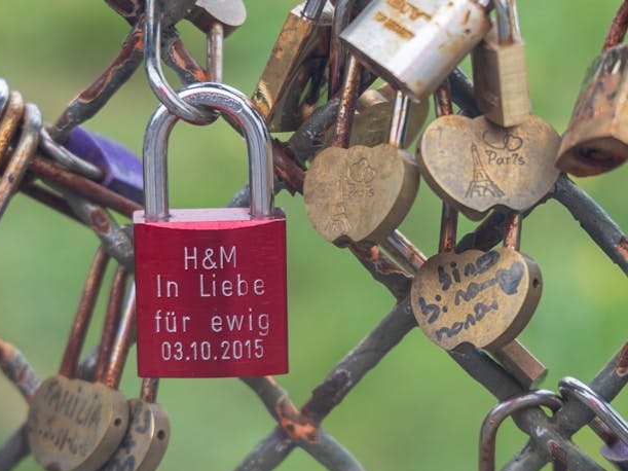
**How wide does the red padlock at column 210, row 263 measure?**
3.7 cm.

**What size is the red padlock at column 210, row 263 along its longest edge?**
7.4 cm.

**Of the heart-shaped brass padlock at column 488, row 162 and the purple object on fence at column 110, row 161, which is a longer way from the camera?**
The purple object on fence.

